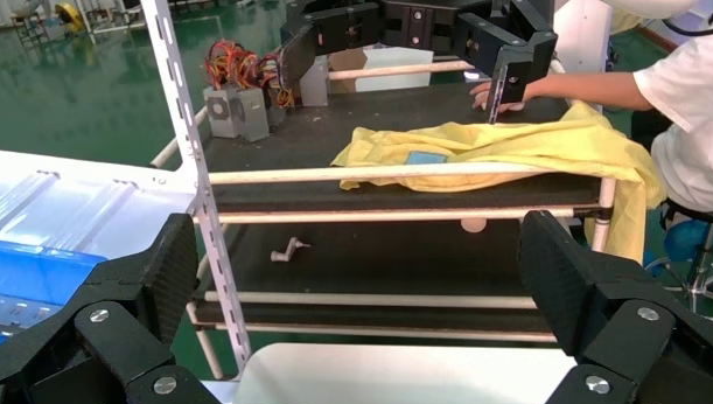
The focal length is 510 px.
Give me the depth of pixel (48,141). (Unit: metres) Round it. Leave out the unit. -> 3.6
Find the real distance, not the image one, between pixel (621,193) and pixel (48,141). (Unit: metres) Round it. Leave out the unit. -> 3.8
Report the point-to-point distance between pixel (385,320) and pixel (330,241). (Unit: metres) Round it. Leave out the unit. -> 0.3
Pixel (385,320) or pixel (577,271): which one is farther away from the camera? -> pixel (385,320)
